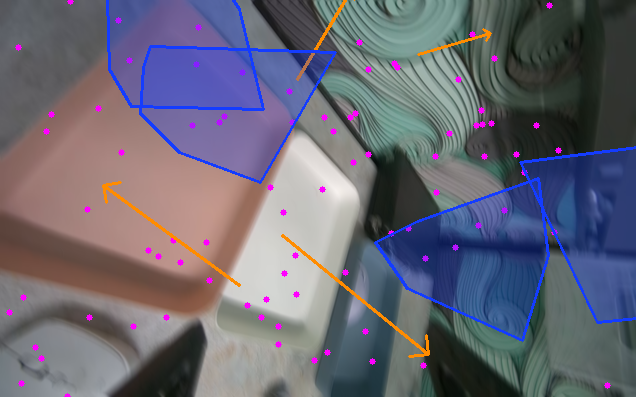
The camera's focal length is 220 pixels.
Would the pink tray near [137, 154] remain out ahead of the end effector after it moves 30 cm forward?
Nope.

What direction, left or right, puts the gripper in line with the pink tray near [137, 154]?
Left.

